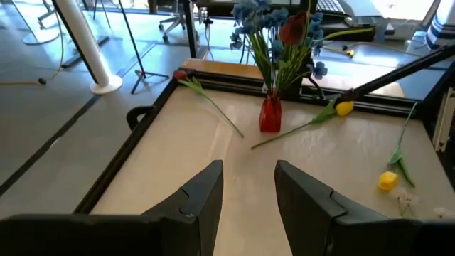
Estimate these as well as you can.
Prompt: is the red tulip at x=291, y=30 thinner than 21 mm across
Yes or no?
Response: No.

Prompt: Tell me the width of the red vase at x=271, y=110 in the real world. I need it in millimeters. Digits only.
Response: 50

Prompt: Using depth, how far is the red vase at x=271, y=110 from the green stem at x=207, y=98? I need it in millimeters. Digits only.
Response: 230

